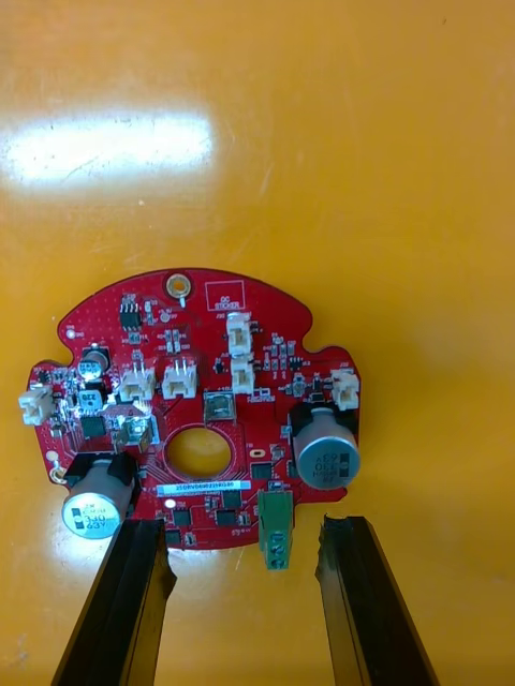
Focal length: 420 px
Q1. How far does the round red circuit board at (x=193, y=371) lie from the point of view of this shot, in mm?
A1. 109 mm.

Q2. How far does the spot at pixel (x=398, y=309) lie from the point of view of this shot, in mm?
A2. 119 mm.

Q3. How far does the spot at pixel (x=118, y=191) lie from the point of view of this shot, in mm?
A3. 113 mm.

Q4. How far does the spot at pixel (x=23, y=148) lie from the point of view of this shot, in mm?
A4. 111 mm.

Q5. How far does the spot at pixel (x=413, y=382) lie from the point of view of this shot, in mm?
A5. 124 mm.

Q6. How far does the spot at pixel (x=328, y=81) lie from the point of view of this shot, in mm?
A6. 108 mm.

